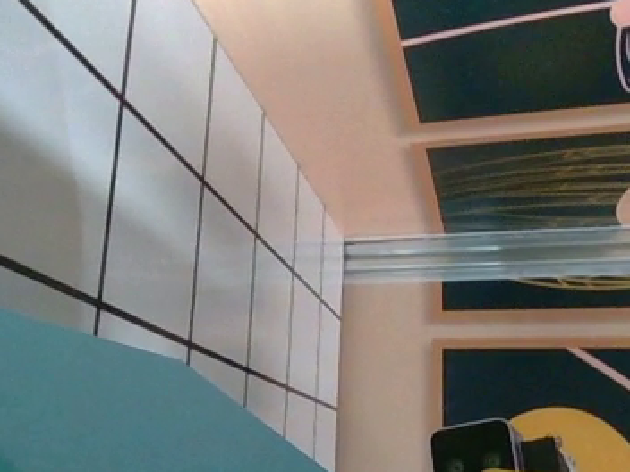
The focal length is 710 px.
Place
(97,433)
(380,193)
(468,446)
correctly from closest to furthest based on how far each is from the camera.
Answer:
(97,433)
(468,446)
(380,193)

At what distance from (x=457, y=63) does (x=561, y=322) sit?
397 mm

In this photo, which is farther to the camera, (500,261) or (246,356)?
(500,261)

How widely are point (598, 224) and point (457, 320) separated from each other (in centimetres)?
17.4

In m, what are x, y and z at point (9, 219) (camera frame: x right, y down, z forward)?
(-0.111, -0.007, 0.250)

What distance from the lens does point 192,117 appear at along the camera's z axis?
41.8 cm

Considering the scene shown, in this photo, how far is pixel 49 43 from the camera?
282mm

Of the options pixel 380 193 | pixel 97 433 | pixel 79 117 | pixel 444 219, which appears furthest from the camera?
pixel 444 219

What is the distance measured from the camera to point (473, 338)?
796mm

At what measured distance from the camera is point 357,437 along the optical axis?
78.4 cm

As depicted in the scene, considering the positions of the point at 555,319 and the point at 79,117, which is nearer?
the point at 79,117

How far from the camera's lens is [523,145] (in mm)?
600

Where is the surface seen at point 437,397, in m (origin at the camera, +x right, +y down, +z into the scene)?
(0.134, 0.179, 0.783)

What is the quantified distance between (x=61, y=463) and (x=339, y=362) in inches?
28.27

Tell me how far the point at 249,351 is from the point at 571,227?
0.425m

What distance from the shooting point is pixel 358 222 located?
2.553 ft

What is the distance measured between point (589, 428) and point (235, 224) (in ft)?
1.563

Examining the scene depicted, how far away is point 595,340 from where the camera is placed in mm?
772

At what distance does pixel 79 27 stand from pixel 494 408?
2.014 feet

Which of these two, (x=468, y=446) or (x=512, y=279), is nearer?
(x=468, y=446)

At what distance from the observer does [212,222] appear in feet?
1.446

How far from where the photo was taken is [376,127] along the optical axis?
575mm

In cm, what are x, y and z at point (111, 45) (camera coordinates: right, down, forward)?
(-9.5, -8.8, 33.0)
